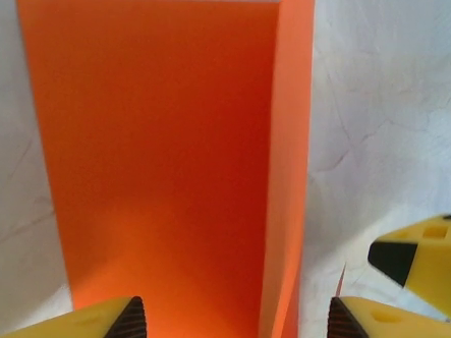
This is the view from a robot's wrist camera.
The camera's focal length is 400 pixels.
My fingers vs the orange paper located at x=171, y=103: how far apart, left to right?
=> Left: 1.7 centimeters
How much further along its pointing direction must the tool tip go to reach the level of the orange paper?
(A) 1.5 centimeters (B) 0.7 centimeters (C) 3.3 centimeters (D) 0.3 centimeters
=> (C) 3.3 centimeters
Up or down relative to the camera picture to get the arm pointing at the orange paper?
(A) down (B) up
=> (B) up
